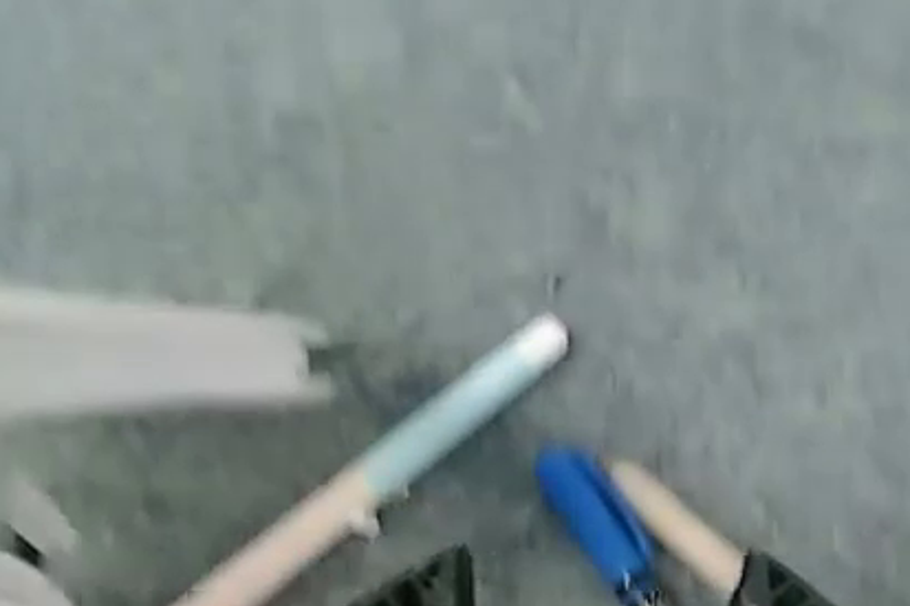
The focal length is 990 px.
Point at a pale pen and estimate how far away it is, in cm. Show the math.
Position in the image: (375, 470)
Edges: (331, 478), (373, 532)
Span in pixels = sqrt((373 - 331)**2 + (532 - 478)**2) = 68 px
Real span ~ 1.8 cm
Depth = focal length * real span / span in pixels = 990 * 1.8 / 68 = 26.2 cm
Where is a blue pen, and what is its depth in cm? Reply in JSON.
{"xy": [593, 510], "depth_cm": 25.2}
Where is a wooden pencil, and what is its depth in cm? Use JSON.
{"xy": [675, 523], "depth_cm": 26.1}
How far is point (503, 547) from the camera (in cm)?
26.6
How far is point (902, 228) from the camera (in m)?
0.306
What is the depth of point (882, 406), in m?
0.280
